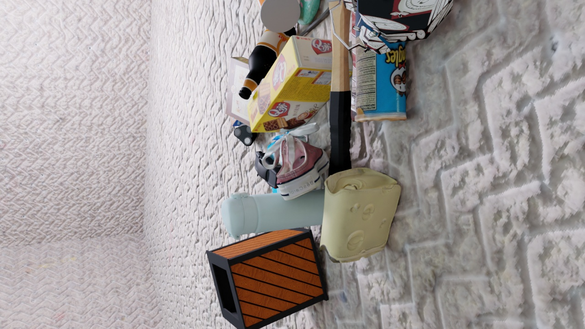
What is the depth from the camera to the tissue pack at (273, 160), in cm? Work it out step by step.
Edges: (314, 123), (273, 193)
Physical size across the view ~ 16.4 cm
Size in pixels = sqrt((314 - 273)**2 + (193 - 123)**2) = 81 px
Focal length ~ 420 px
Distance from the camera = focal length * physical size / size in pixels = 420 * 16.4 / 81 = 85.0 cm
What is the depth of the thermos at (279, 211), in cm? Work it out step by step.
Edges: (221, 217), (323, 209)
Physical size across the view ~ 17.7 cm
Size in pixels = sqrt((323 - 221)**2 + (217 - 209)**2) = 102 px
Distance from the camera = focal length * physical size / size in pixels = 420 * 17.7 / 102 = 72.9 cm
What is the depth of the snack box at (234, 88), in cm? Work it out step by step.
Edges: (237, 57), (238, 121)
Physical size across the view ~ 15.1 cm
Size in pixels = sqrt((238 - 237)**2 + (121 - 57)**2) = 64 px
Distance from the camera = focal length * physical size / size in pixels = 420 * 15.1 / 64 = 99.1 cm
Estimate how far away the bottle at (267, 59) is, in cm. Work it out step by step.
Edges: (293, 27), (241, 98)
Physical size across the view ~ 17.5 cm
Size in pixels = sqrt((293 - 241)**2 + (98 - 27)**2) = 88 px
Distance from the camera = focal length * physical size / size in pixels = 420 * 17.5 / 88 = 83.5 cm
